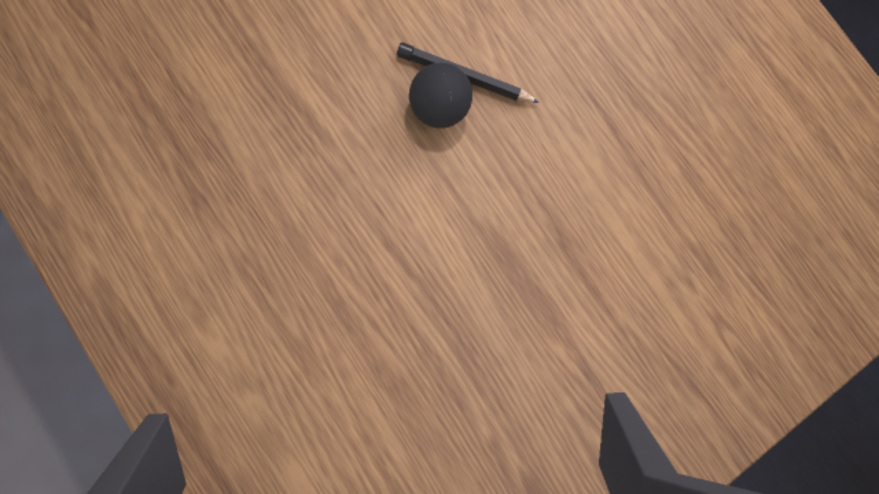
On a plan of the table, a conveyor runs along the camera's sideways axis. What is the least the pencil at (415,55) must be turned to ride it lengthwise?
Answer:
approximately 19 deg
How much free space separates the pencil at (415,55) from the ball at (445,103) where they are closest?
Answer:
approximately 8 millimetres
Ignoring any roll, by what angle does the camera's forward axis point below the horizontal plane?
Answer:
approximately 76 deg
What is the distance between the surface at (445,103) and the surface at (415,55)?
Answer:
approximately 59 millimetres
